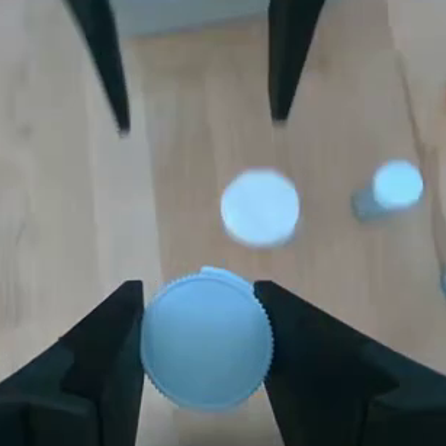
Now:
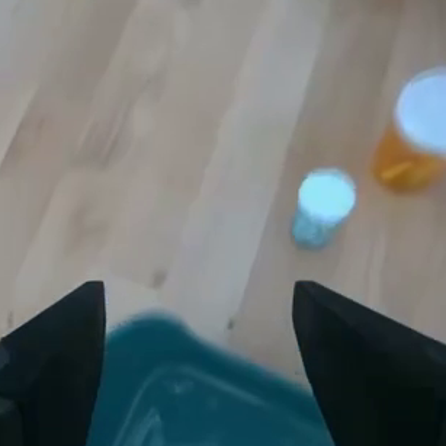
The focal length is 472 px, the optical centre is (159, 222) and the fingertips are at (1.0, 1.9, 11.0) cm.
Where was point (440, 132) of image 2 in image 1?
[265, 227]
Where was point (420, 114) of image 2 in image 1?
[243, 218]
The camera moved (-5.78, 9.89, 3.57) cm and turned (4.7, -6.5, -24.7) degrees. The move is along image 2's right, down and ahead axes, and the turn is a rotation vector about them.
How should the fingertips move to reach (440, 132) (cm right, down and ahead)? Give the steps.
Same point in image 1: (265, 227)
Lens distortion: small
Corrected for the turn = (265, 227) rotated by (-4.7, 6.5, 24.7) degrees = (302, 323)
Parallax in y = 323 - 132 = 191 px
Pixels from centre = 323 - 222 = 101 px
Depth = (focal length × move down - pixels from centre × move ahead) / parallax = (472 × 9.89 - 101 × 3.57) / 191 = (4668.08 - 360.57) / 191 = 4307.51 / 191 = 22.6 cm
Right of the camera = (x - centre x) × depth / focal length = (440 - 159) × 22.6 / 472 = 13.5 cm
Down from the camera = (y - centre y) × depth / focal length = (132 - 222) × 22.6 / 472 = -4.3 cm
Offset = (right, down, depth) - fingertips = (13.5, -4.3, 22.6) - (1.0, 1.9, 11.0) = (12.5, -6.2, 11.6) cm
Between the fingers? no
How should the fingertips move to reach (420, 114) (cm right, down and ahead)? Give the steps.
Same point in image 1: (243, 218)
Lens distortion: small
Corrected for the turn = (243, 218) rotated by (-4.7, 6.5, 24.7) degrees = (284, 304)
Parallax in y = 304 - 114 = 190 px
Pixels from centre = 304 - 222 = 82 px
Depth = (focal length × move down - pixels from centre × move ahead) / parallax = (472 × 9.89 - 82 × 3.57) / 190 = (4668.08 - 292.74) / 190 = 4375.34 / 190 = 23.0 cm
Right of the camera ≈ 12.8 cm
Down from the camera ≈ -5.4 cm
Offset = (right, down, depth) - fingertips = (12.8, -5.4, 23.0) - (1.0, 1.9, 11.0) = (11.8, -7.3, 12.0) cm
Between the fingers? no
